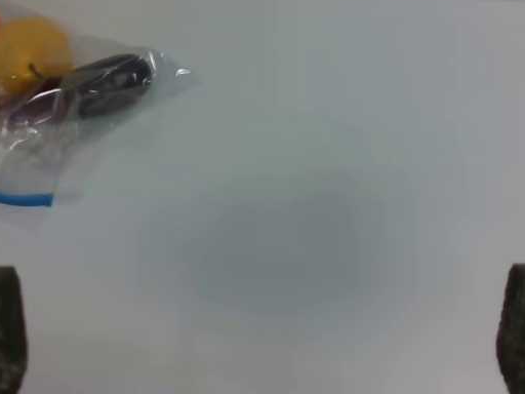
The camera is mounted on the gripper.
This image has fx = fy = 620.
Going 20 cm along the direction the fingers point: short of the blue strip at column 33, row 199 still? Yes.
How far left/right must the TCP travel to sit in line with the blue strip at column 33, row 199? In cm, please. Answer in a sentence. The left/right gap between the gripper fingers and the blue strip at column 33, row 199 measures 16.1 cm to the left.
